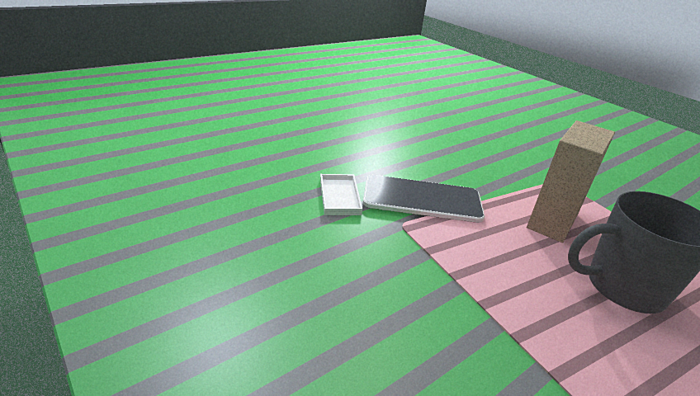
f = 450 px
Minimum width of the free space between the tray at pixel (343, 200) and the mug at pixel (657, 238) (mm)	234 millimeters
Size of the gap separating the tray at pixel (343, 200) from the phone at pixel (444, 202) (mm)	4 millimeters
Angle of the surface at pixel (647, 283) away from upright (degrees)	5 degrees
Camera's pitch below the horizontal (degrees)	33 degrees
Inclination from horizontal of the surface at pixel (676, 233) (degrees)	87 degrees
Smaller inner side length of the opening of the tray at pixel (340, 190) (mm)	43 millimeters
